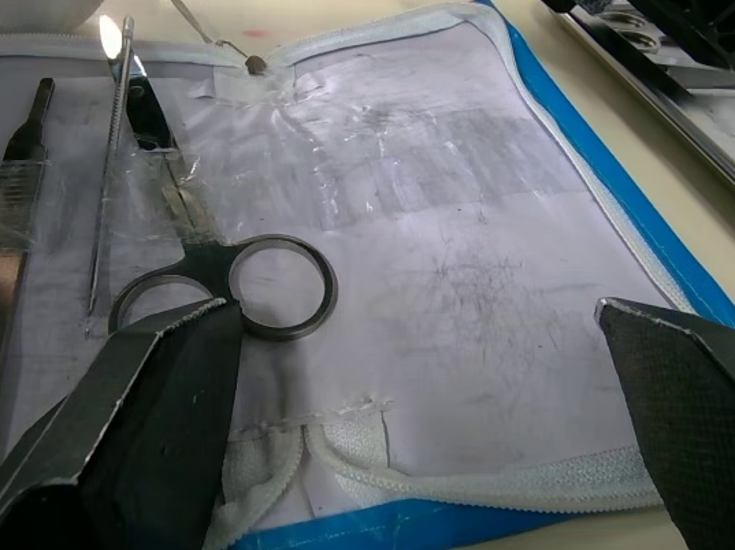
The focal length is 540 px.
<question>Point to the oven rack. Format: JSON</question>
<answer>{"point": null}</answer>
